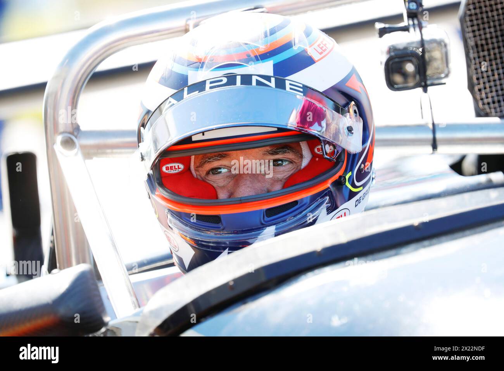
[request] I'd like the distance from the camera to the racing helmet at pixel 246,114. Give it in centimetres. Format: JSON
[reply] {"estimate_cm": 90.7}
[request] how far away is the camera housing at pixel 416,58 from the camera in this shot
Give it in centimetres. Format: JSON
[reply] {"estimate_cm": 113.5}
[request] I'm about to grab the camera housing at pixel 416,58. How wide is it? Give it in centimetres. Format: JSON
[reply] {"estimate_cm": 8.4}
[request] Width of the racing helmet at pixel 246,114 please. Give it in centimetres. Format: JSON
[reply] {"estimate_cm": 24.9}
